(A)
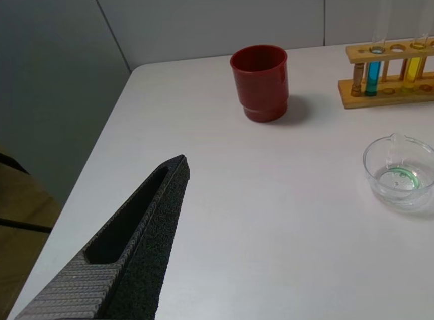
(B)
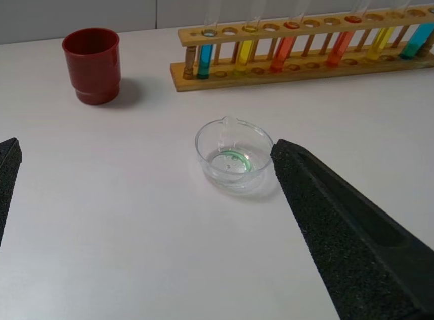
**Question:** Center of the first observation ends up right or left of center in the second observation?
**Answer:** Left

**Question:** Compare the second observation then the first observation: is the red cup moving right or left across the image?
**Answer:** Right

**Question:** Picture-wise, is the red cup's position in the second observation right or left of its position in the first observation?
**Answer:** Left

